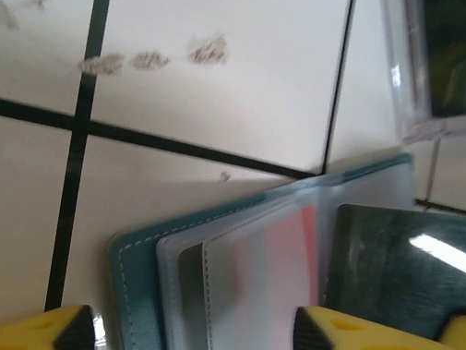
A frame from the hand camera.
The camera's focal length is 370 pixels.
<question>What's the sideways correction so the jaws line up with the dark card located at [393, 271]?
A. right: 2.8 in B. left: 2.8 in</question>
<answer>A.</answer>
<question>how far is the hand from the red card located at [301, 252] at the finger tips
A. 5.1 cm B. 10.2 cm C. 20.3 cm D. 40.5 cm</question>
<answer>A.</answer>
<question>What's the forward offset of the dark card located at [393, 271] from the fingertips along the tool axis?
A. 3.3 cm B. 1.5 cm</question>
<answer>A.</answer>
